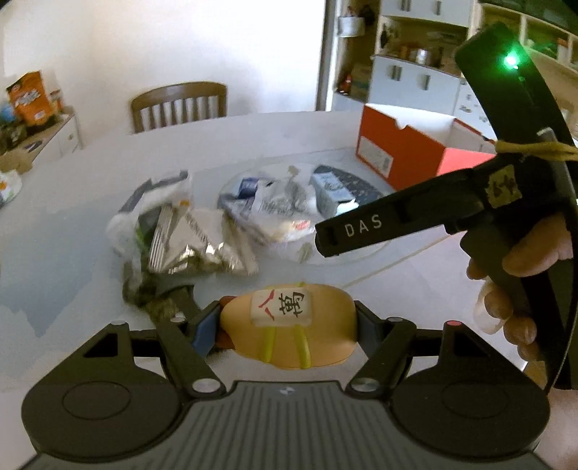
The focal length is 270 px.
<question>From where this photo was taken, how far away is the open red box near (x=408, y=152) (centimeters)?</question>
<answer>About 37.0 centimeters.</answer>
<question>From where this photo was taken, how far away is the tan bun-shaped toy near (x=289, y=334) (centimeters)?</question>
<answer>About 11.1 centimeters.</answer>
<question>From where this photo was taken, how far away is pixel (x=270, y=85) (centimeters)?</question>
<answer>About 126.1 centimeters.</answer>
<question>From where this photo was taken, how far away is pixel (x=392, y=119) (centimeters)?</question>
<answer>About 38.6 centimeters.</answer>
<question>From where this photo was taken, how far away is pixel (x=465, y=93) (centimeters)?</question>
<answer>About 154.6 centimeters.</answer>
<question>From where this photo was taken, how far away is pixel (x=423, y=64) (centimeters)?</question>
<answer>About 182.9 centimeters.</answer>
